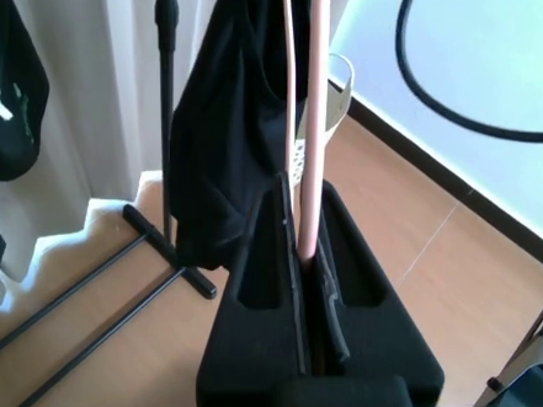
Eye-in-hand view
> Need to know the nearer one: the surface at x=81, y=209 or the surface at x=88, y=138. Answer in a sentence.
The closer one is the surface at x=88, y=138.
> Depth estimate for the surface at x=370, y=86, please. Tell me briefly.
About 166 cm.
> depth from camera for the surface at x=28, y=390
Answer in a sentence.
I'd estimate 99 cm.
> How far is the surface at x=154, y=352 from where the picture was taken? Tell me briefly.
Around 110 cm.
